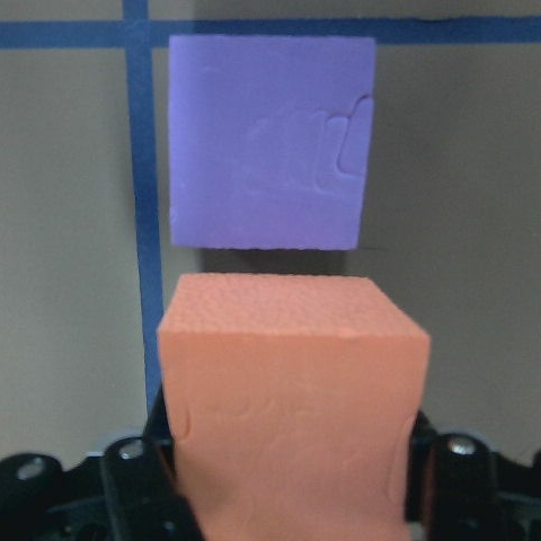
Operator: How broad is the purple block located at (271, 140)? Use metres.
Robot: Around 0.057 m, I'd say.
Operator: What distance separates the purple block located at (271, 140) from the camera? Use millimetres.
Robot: Around 149 mm.
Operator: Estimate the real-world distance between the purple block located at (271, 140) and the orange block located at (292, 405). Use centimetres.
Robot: It's about 7.4 cm.
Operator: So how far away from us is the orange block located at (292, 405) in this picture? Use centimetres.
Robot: Roughly 11.7 cm.
